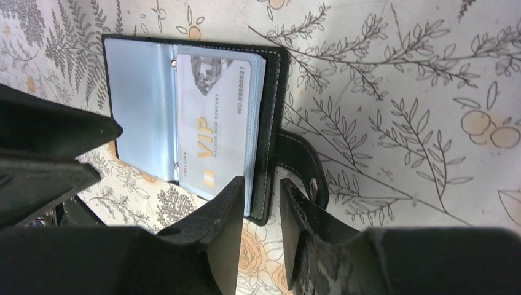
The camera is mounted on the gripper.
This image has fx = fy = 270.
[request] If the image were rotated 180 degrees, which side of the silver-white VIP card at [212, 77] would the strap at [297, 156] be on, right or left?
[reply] left
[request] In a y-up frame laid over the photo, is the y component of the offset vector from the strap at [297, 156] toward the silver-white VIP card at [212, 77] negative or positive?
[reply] positive
